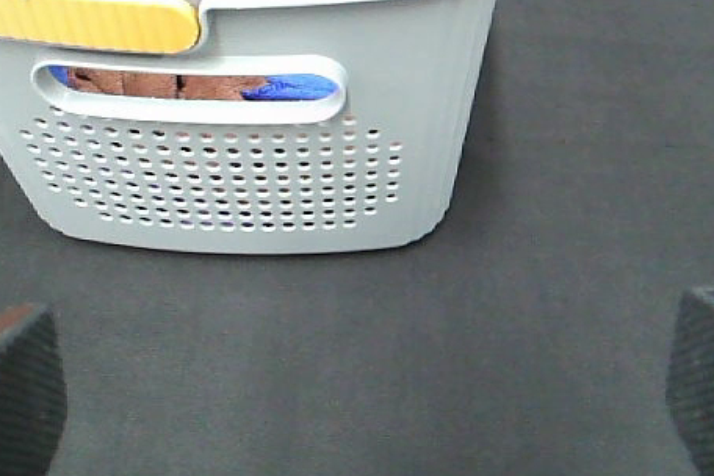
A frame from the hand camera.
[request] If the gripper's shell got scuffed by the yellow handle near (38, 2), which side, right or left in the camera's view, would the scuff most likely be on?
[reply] Left
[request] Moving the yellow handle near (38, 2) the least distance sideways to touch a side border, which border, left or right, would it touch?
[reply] Left
